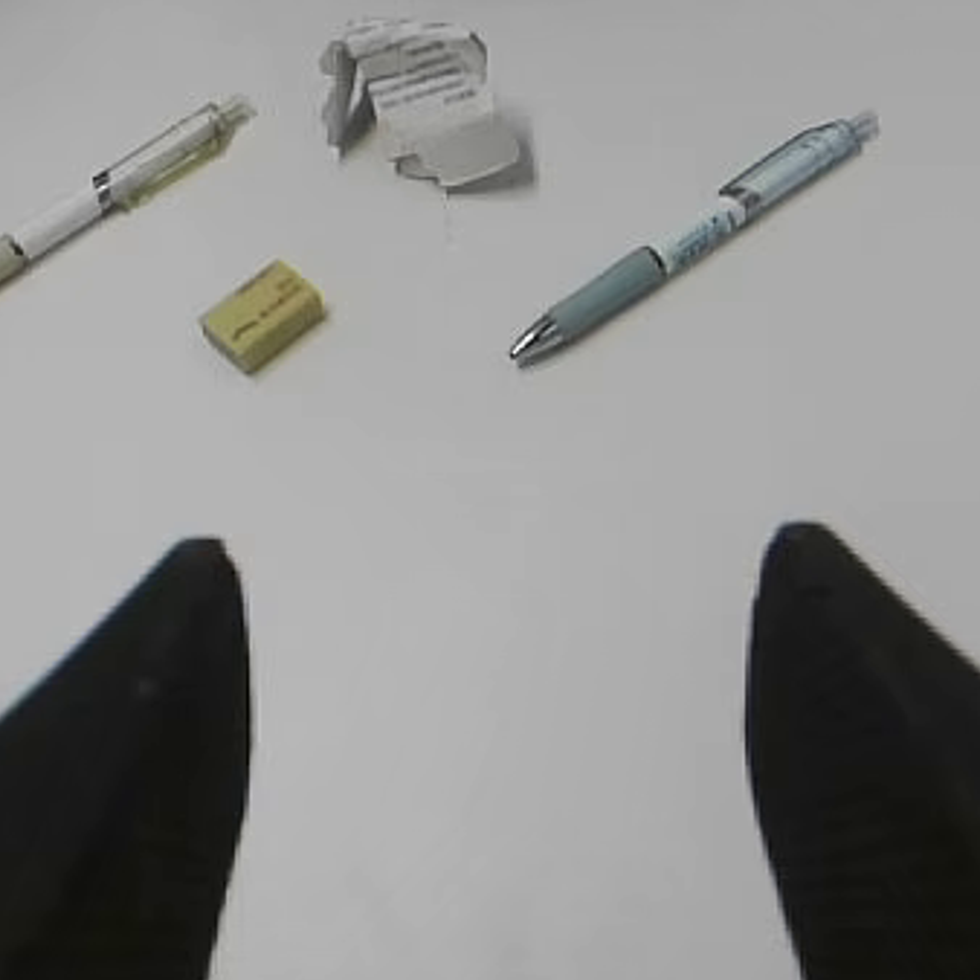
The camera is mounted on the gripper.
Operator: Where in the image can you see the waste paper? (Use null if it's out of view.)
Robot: [418, 105]
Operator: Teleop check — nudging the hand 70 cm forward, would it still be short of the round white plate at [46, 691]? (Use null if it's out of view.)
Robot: null
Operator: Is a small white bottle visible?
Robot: no
